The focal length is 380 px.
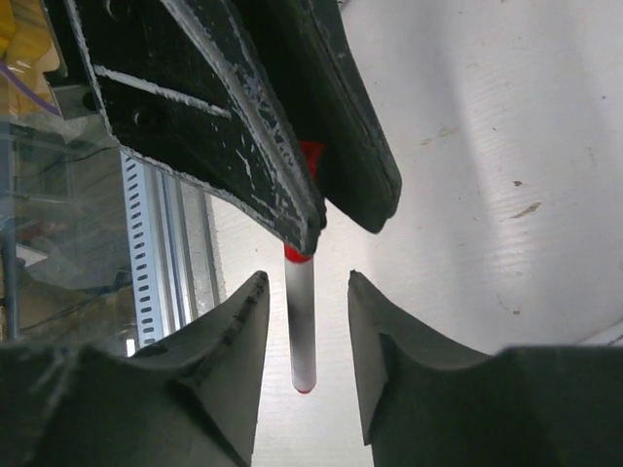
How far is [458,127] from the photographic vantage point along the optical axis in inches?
9.12

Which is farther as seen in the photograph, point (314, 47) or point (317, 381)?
point (317, 381)

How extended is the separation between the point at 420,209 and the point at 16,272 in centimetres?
60.4

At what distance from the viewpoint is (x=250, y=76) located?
80 mm

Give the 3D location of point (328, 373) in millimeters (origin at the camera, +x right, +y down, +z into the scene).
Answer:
(11, 97, 267)

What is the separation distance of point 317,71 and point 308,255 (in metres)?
0.045

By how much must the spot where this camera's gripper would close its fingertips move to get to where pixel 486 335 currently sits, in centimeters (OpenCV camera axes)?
(10.1, 3.9, 6.7)

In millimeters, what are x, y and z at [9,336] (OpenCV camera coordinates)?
(-430, 141, 530)

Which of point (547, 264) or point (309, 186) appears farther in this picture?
point (547, 264)

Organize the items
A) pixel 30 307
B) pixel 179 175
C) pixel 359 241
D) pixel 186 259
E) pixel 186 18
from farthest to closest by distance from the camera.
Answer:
pixel 30 307
pixel 186 259
pixel 359 241
pixel 179 175
pixel 186 18

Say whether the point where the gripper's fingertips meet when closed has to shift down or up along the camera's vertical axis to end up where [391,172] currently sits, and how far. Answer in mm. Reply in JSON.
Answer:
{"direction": "up", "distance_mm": 33}

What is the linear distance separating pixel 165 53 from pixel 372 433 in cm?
11.1

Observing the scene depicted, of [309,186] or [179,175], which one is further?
[179,175]

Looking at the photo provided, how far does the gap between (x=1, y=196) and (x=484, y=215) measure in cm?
68.9

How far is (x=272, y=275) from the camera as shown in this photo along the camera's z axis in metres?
0.297

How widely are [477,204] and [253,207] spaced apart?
0.172 metres

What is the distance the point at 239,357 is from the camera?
0.087 metres

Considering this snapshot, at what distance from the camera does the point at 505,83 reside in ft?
0.719

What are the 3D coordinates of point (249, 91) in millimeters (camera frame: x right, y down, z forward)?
(-13, -30, 79)

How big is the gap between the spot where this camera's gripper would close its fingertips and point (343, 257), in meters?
0.119

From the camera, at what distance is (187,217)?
35.7cm

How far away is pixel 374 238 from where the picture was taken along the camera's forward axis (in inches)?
10.05

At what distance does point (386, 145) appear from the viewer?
9.4 centimetres

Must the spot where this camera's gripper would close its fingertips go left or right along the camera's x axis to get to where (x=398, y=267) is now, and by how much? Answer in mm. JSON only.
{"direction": "right", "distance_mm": 57}

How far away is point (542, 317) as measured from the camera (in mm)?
202

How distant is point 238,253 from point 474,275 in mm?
183

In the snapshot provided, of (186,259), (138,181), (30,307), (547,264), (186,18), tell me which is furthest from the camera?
(30,307)
